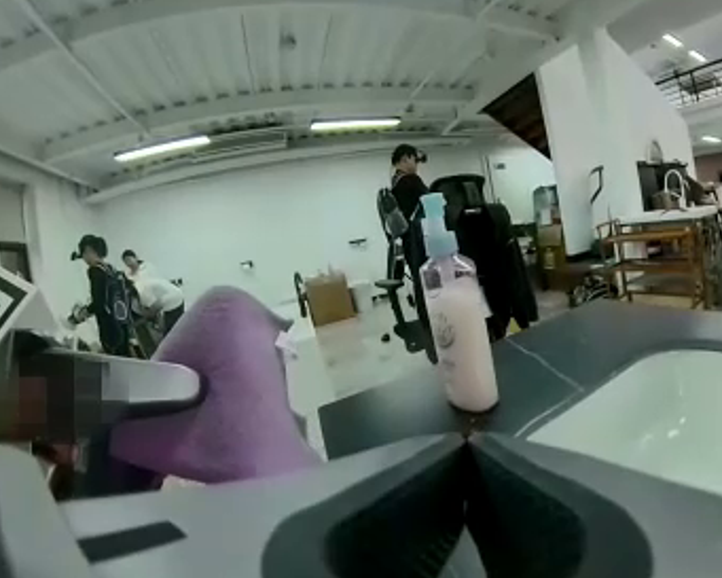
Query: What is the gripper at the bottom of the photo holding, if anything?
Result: Nothing
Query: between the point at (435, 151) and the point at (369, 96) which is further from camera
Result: I'd go with the point at (435, 151).
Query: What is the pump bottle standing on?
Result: The pump bottle is standing on a dark countertop next to a white basin.
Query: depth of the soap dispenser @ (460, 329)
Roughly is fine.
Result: Approximately 26 cm.
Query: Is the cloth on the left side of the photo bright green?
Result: No, the cloth on the left is purple.
